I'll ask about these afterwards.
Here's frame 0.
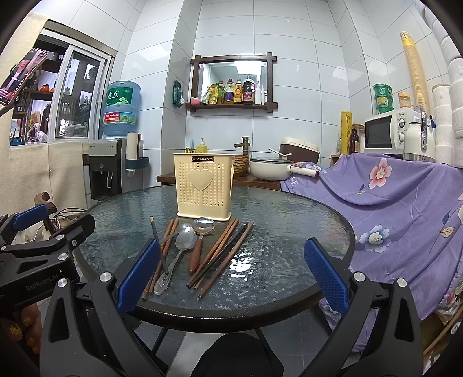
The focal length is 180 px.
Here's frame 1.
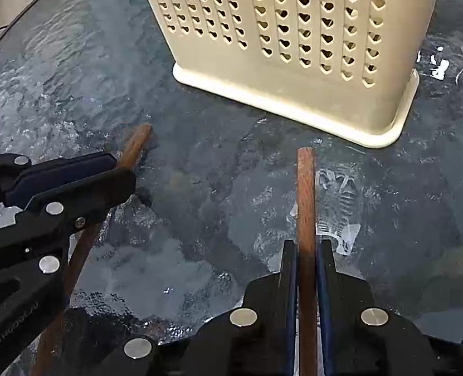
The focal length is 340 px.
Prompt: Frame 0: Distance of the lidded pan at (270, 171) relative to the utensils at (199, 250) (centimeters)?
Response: The distance is about 81.8 centimeters.

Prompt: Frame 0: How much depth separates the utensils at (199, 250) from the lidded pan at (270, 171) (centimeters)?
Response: Depth difference is 74.4 centimeters.

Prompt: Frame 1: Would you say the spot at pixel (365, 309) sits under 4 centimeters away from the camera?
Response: No

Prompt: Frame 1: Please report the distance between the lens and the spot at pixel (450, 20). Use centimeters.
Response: The spot at pixel (450, 20) sits about 18.2 centimeters away.

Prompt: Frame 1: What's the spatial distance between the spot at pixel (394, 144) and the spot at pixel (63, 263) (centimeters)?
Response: I get 14.6 centimeters.

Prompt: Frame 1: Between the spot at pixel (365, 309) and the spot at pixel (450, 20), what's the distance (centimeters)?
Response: Close to 21.4 centimeters.

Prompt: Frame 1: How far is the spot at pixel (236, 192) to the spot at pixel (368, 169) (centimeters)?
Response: Straight line: 6.0 centimeters.

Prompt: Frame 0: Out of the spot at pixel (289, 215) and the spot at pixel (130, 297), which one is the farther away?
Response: The spot at pixel (289, 215) lies farther out.

